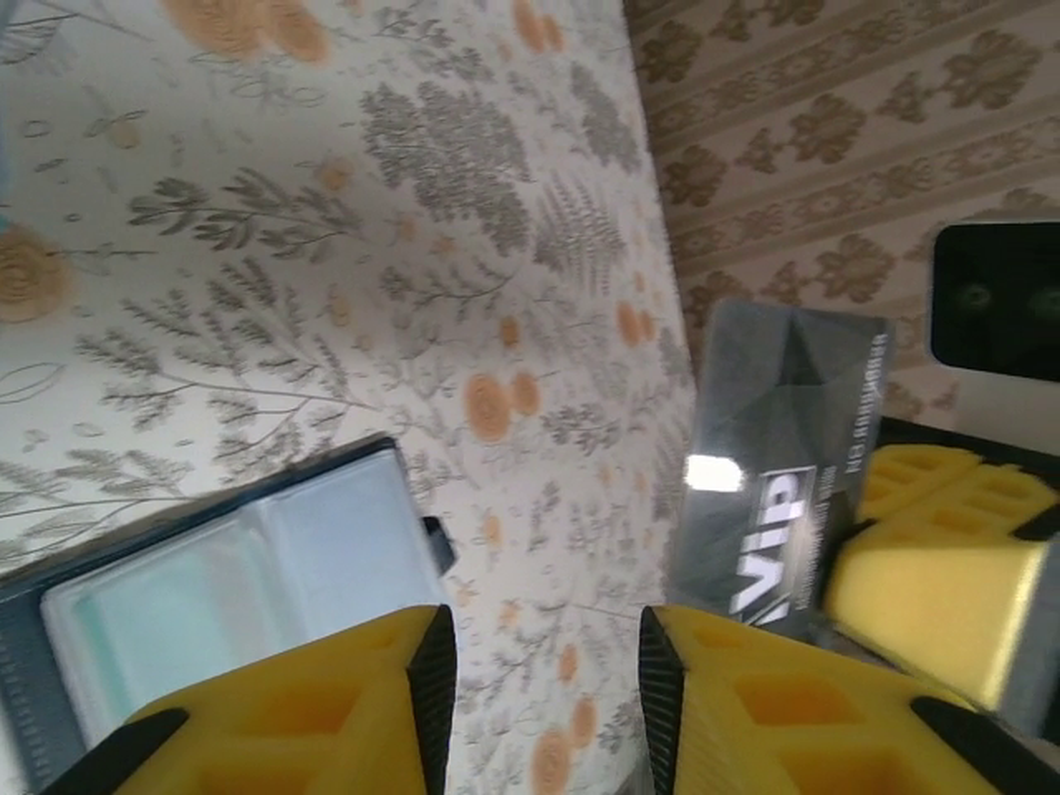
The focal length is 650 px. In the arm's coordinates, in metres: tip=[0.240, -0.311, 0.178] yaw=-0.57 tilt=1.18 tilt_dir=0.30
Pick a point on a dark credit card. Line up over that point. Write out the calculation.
Dark credit card: pixel (782, 481)
Where the gripper would land: (73, 632)
Error right in the picture ≈ 0.032 m
Error up in the picture ≈ 0.024 m
Picture right, in the arm's axes = (cos(yaw), sin(yaw)) = (cos(-0.57), sin(-0.57)) = (0.842, -0.540)
Picture up, in the arm's axes = (-sin(yaw), cos(yaw)) = (0.540, 0.842)
Move = error right × picture right + error up × picture up = 0.032 × (0.842, -0.540) + 0.024 × (0.540, 0.842) = (0.040, 0.003) m
Target = tip + move = (0.240, -0.311) + (0.040, 0.003) = (0.280, -0.308) m
Length of the move = √(0.040² + 0.003²) = 0.040 m
Lined up before the move (within 0.02 m)? 0.040 ≥ 0.02, so no
